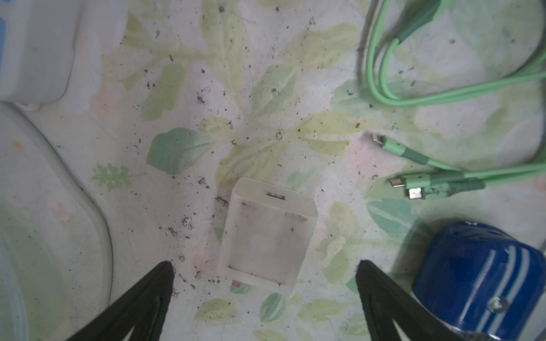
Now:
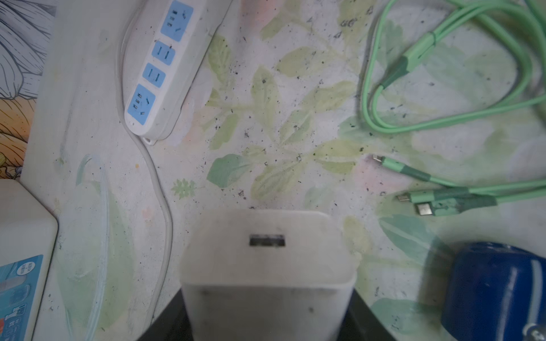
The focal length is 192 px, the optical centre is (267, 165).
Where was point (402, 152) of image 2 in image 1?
[402, 130]
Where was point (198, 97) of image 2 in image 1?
[104, 28]
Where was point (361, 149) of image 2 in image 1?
[357, 125]
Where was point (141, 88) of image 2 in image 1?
out of view
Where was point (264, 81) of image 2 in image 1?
[221, 9]
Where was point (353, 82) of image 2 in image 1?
[356, 27]
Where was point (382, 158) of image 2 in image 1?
[383, 140]
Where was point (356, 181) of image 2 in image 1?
[348, 163]
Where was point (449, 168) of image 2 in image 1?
[446, 149]
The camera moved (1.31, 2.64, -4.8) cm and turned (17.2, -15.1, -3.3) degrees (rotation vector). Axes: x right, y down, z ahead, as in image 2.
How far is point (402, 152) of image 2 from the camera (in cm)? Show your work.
Match in image 1: (402, 130)
Lens distortion: small
Without the rotation = (402, 130) rotated by (-17.2, 15.1, 3.3) degrees = (497, 199)
Shift in x = 497 - 402 = 95 px
Pixels from centre = 497 - 267 = 230 px
Depth = (focal length * move right - pixels from centre * move ahead) / shift = (192 * 1.31 - 230 * (-4.8)) / 95 = (251.52 - (-1104)) / 95 = 1355.52 / 95 = 14.3 cm
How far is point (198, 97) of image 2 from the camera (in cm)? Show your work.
Match in image 1: (104, 28)
Lens distortion: small, but non-square pixels can throw off triangulation
Estimated depth ~ 21.7 cm
